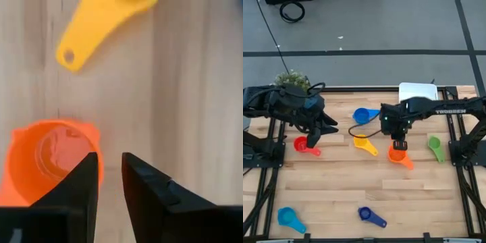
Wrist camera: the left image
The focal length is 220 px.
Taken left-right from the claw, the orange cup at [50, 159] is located 5.5cm left.
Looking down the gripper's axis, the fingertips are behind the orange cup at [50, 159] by 11.3cm.
